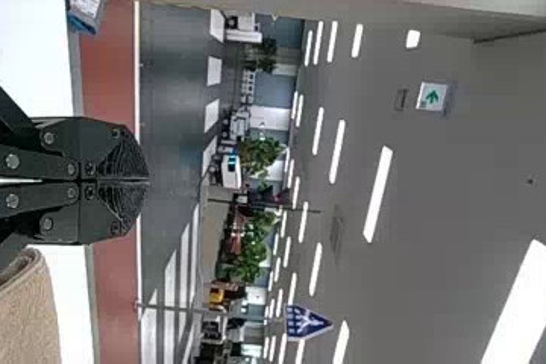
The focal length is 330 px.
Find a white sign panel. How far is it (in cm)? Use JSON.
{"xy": [434, 96], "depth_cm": 279.5}
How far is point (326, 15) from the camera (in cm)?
231.2
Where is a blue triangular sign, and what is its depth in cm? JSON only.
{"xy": [307, 322], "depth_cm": 328.4}
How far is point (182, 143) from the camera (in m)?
4.83
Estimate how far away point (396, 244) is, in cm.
356.1
